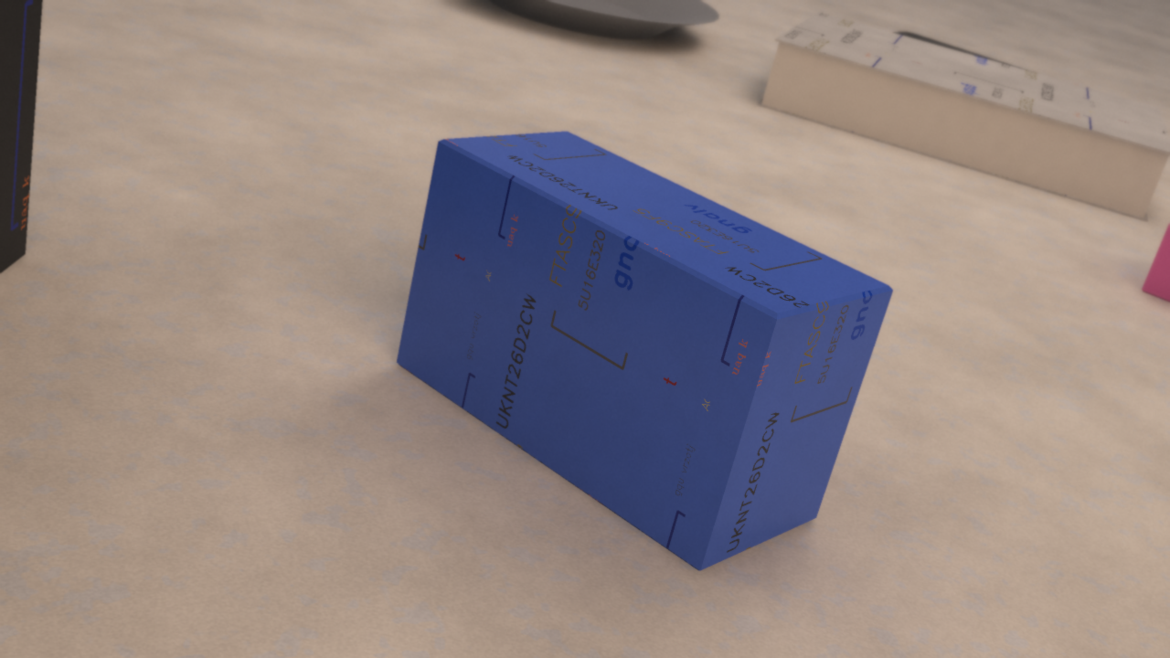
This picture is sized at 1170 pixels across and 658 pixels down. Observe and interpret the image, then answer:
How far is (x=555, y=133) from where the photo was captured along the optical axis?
317 mm

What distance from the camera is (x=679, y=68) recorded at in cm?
69.0

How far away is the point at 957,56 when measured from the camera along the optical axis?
0.718 m

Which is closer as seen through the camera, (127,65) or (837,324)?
(837,324)

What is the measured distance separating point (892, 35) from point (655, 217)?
50.0 cm

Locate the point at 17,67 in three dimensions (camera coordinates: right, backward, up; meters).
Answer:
(-0.122, -0.294, 0.056)

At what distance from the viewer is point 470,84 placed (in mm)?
566

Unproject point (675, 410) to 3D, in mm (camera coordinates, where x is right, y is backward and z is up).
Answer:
(17, -260, -16)

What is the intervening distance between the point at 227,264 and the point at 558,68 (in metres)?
0.314

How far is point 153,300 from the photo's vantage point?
317 millimetres

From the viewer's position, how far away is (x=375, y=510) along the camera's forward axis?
0.257 m

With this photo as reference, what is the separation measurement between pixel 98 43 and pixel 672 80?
10.74 inches

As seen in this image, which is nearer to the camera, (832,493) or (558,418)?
(558,418)

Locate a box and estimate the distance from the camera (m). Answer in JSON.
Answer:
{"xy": [638, 337], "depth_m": 0.263}

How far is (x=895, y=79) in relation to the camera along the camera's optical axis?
0.630 m

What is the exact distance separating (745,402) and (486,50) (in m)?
0.414

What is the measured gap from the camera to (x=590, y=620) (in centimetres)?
24.0
